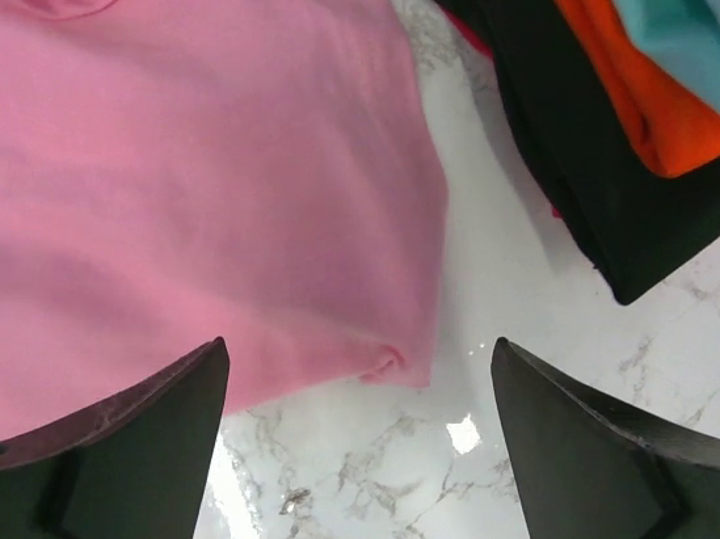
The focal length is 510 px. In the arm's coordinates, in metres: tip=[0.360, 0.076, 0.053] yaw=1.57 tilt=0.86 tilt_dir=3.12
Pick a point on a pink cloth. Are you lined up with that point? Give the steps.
Pink cloth: pixel (190, 151)
Where the gripper would land if lowered vertically: (357, 339)
Gap right in the image ≈ -0.059 m
Gap up in the image ≈ 0.068 m
Image right, in the arm's axes = (cos(yaw), sin(yaw)) = (cos(1.57), sin(1.57)) = (0.001, 1.000)
Image up, in the arm's axes = (-sin(yaw), cos(yaw)) = (-1.000, 0.001)
Move = gap right × image right + gap up × image up = -0.059 × (0.001, 1.000) + 0.068 × (-1.000, 0.001) = (-0.068, -0.059) m
Target = tip + move = (0.360, 0.076) + (-0.068, -0.059) = (0.292, 0.017) m
Length of the move = √((-0.068)² + (-0.059)²) = 0.090 m
Lined up (within 0.02 m)? 0.090 ≥ 0.02, so no
